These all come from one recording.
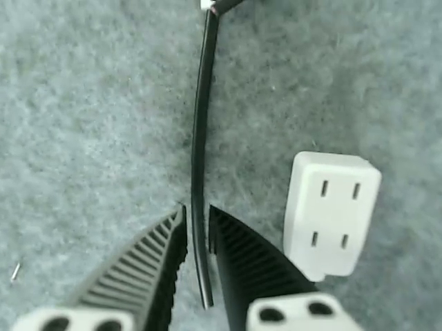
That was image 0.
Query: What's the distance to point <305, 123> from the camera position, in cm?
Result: 13.5
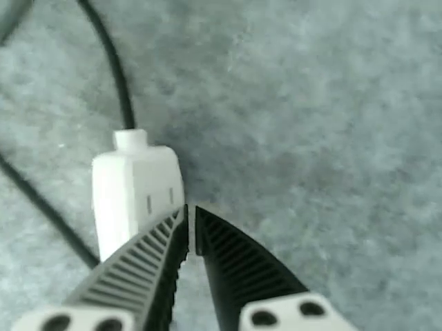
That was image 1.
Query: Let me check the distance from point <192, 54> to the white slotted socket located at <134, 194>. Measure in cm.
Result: 5.7
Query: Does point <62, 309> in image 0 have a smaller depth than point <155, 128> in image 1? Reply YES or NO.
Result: YES
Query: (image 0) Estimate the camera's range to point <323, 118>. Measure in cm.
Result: 13.5
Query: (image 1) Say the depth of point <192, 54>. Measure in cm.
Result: 11.9
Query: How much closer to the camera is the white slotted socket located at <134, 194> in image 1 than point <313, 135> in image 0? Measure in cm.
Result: 2.7
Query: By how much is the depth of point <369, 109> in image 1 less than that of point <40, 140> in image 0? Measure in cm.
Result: 2.0
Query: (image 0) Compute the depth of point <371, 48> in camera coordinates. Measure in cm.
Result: 12.9
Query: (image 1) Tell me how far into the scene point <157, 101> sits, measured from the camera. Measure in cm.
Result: 12.5
